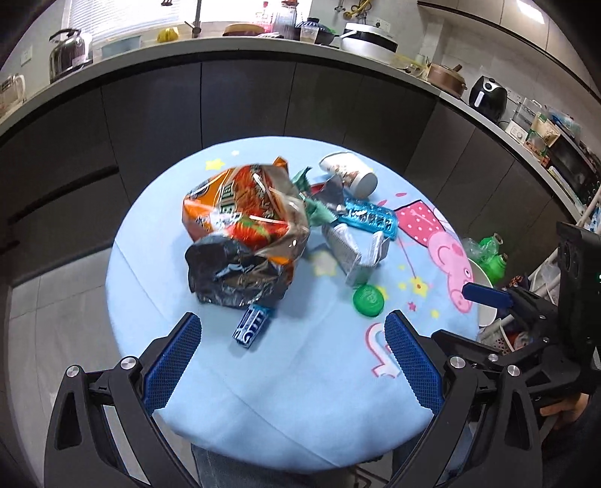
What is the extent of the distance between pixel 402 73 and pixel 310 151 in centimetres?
91.5

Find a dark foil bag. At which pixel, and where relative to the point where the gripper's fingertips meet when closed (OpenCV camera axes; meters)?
[233, 274], offset (-0.050, -0.017, 0.050)

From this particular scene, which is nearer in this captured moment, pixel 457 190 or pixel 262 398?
pixel 262 398

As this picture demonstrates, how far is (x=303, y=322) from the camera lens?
22.3cm

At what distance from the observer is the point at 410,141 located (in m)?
1.237

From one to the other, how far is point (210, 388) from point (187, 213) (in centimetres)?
16.8

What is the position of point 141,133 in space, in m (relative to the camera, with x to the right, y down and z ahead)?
(-0.517, -0.401, 0.569)

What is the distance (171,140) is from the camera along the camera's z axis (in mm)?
656

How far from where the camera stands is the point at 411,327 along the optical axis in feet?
0.298

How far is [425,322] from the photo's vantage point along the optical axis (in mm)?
240

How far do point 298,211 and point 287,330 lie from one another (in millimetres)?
116

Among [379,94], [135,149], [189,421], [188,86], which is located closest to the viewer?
[189,421]

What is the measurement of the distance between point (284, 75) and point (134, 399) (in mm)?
909

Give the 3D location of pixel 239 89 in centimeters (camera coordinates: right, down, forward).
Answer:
(-19.0, -55.7, 62.8)

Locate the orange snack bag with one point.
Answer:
(244,210)

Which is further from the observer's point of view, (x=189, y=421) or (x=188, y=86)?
(x=188, y=86)

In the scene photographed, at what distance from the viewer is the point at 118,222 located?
767mm

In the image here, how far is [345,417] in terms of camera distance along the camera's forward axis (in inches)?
6.53

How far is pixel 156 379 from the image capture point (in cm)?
6.3
